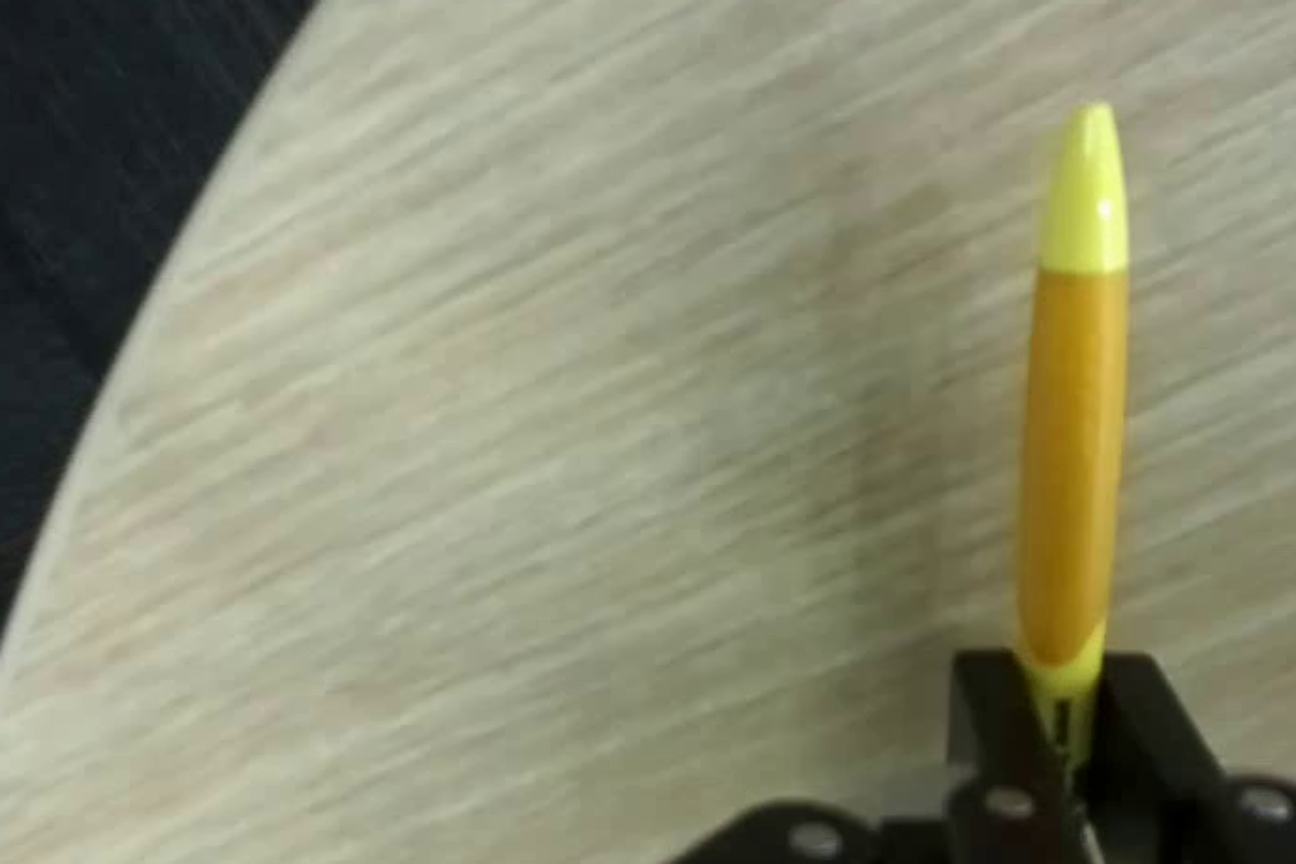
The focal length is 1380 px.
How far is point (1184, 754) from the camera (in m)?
0.140
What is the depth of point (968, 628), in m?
0.183
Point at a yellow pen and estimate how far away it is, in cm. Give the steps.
Pixel: (1079, 286)
Edge pixels: (1025, 433), (1122, 439)
Size in the image = sqrt((1122 - 1025)^2 + (439 - 433)^2) = 97 px
Physical size ≈ 1.0 cm
Distance from the camera = focal length * physical size / size in the image = 1380 * 1.0 / 97 = 14.2 cm
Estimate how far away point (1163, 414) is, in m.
0.171
